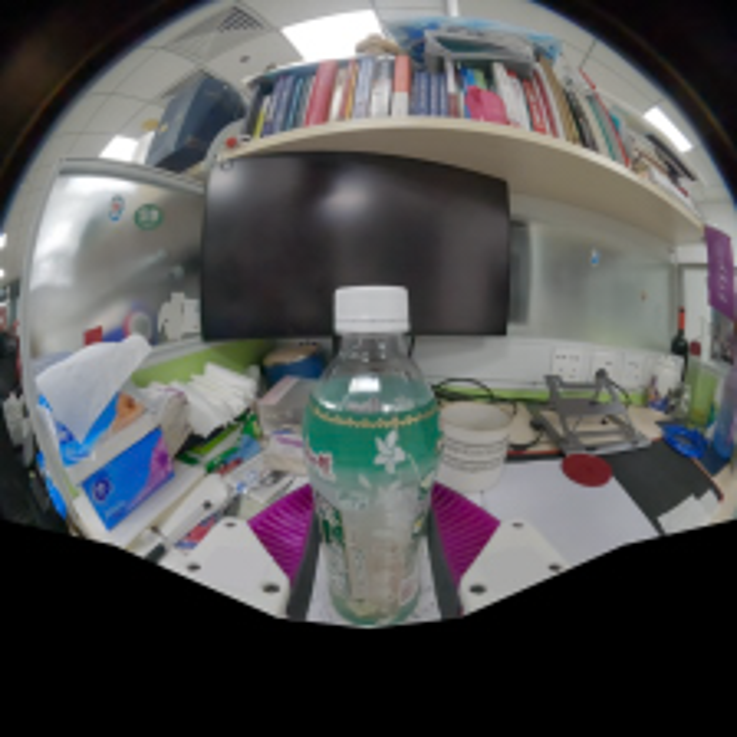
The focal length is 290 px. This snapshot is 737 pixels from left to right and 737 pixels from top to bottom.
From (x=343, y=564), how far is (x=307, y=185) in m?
0.483

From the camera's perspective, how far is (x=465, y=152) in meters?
0.354

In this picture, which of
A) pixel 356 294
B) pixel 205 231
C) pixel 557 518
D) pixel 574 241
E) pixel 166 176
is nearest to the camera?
pixel 356 294

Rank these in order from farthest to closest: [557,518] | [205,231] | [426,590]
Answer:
[205,231] > [557,518] > [426,590]

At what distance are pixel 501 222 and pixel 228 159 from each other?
1.671 ft

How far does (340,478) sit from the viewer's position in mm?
94

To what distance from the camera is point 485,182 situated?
0.424m

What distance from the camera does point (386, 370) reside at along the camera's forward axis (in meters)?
0.099

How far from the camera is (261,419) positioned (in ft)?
1.363

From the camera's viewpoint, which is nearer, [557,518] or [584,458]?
[557,518]

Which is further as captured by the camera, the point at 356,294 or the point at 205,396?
the point at 205,396

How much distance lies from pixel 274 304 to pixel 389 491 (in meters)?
0.401

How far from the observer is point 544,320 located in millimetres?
552

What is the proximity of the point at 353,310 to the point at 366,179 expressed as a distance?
1.375 feet

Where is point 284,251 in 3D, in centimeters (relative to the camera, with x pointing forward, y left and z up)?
(41.4, 13.3, 18.2)

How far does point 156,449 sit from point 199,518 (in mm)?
87

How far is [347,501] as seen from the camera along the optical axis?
9.7 cm

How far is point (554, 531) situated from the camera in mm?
208

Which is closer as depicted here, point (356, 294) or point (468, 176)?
point (356, 294)

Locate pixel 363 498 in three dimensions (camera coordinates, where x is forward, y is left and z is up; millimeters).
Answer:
(95, 2, -47)

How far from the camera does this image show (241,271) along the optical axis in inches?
16.09

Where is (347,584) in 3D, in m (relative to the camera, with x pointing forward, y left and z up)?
(0.115, 0.011, -0.110)

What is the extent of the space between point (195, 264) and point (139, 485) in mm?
357
